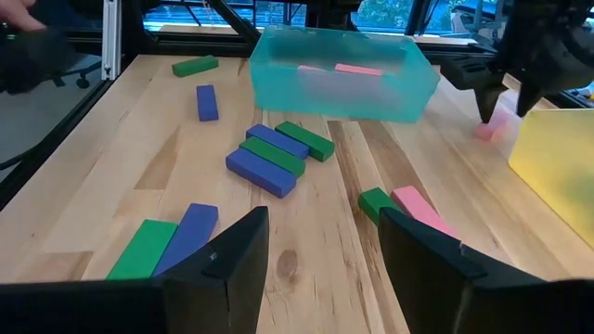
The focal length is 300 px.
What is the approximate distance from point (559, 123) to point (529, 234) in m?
0.148

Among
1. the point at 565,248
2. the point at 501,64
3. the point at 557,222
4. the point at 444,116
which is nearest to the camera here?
the point at 565,248

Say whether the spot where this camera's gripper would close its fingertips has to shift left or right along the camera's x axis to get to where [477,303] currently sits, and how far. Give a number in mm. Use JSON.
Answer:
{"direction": "right", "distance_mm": 23}

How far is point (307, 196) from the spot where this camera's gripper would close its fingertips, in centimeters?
19.7

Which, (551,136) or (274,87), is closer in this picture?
(551,136)

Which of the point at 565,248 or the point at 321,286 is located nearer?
the point at 321,286

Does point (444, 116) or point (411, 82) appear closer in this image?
point (411, 82)

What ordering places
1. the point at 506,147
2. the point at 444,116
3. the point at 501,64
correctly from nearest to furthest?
the point at 501,64
the point at 506,147
the point at 444,116

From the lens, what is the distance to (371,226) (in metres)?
0.281

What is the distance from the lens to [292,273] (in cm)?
23.9

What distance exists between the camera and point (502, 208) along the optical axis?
0.312 metres

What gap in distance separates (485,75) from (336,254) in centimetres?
27.8

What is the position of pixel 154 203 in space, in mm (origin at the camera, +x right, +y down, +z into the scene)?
(-140, 34, 283)

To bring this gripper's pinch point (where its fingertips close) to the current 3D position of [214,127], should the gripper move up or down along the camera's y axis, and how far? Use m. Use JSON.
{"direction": "up", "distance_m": 0.069}

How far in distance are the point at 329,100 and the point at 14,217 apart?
1.150 ft

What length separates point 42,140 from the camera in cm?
34.4

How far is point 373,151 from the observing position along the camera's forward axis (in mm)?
372

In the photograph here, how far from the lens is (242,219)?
9.3cm

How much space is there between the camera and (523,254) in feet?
0.880

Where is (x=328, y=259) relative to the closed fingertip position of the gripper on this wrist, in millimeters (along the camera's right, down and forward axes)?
(11, 58, 142)

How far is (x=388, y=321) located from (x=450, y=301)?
0.564 feet

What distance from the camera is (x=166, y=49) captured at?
0.554m

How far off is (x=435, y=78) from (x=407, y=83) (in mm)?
34

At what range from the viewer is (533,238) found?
11.15 inches

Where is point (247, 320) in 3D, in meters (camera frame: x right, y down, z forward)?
(-0.014, 0.039, 0.077)

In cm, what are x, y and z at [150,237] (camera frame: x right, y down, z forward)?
(-11.9, 5.6, 23.6)

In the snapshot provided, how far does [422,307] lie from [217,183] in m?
0.263
